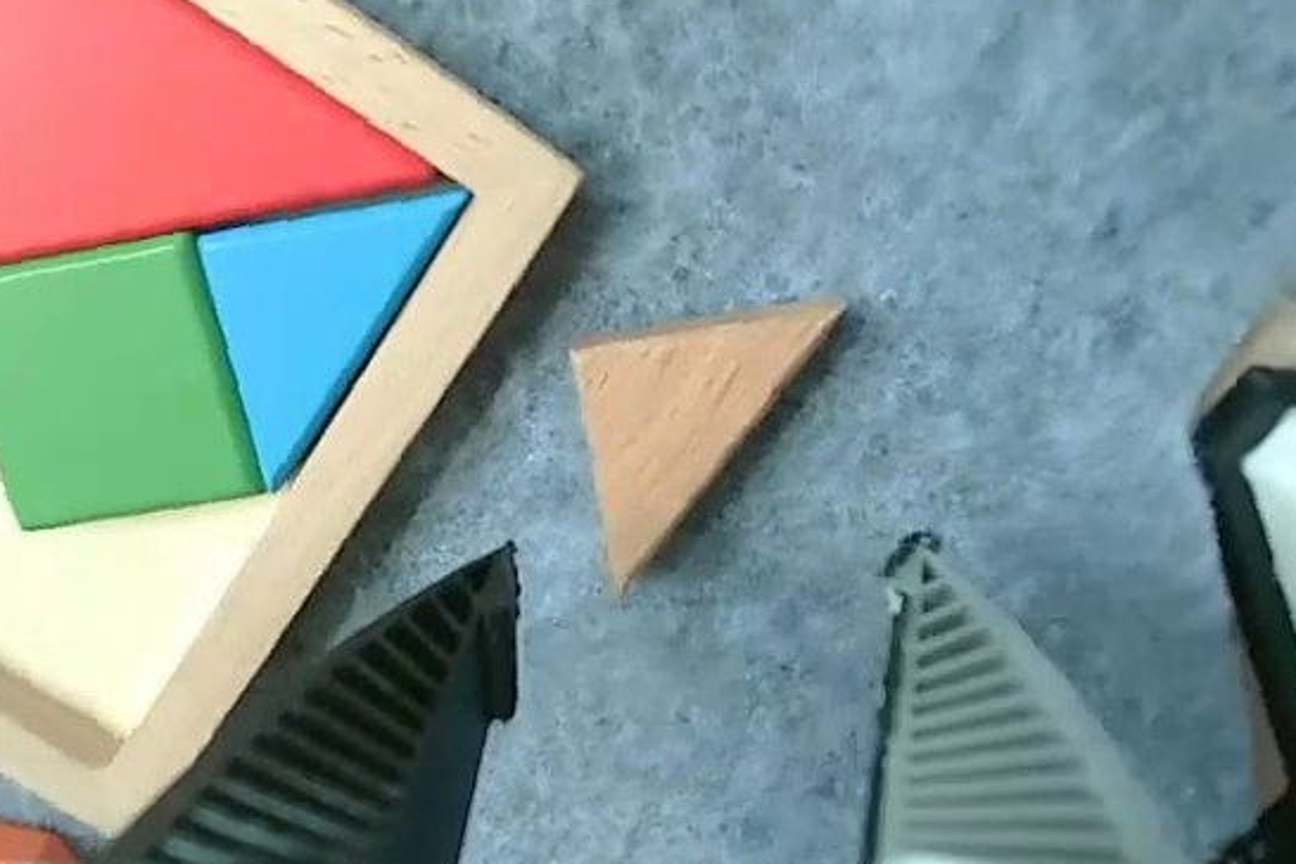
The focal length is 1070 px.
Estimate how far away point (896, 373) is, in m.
0.140
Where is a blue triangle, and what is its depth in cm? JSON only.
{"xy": [321, 309], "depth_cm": 13.2}
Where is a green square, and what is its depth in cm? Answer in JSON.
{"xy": [105, 380], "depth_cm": 13.6}
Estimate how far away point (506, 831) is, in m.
0.164
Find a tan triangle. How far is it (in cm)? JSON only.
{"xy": [694, 409], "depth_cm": 13.6}
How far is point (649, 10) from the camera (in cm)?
12.9
